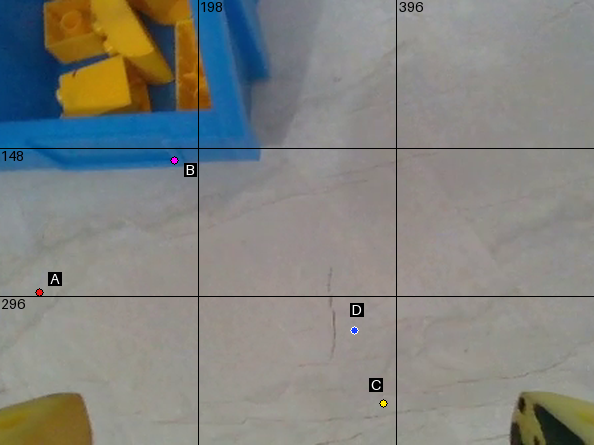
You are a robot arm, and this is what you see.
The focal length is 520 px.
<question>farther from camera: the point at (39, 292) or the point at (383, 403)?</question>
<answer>the point at (39, 292)</answer>
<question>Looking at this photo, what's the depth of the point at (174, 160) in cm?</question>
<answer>roughly 26.9 centimetres</answer>
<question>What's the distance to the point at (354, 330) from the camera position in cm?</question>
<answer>roughly 26.2 centimetres</answer>
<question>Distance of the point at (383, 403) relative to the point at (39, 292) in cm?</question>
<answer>roughly 19.9 centimetres</answer>
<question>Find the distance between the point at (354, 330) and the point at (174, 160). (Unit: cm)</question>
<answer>roughly 12.6 centimetres</answer>
